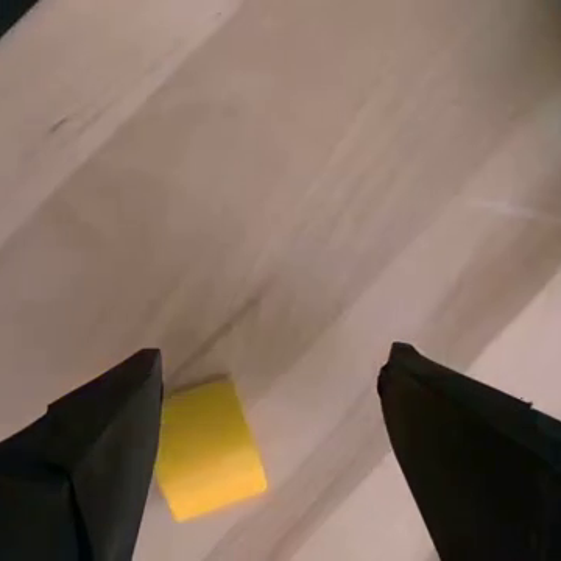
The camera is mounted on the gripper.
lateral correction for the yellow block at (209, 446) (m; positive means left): 0.014
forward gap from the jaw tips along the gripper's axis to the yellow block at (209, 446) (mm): 31
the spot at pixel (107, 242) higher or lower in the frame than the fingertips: higher
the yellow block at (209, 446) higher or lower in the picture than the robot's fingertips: lower
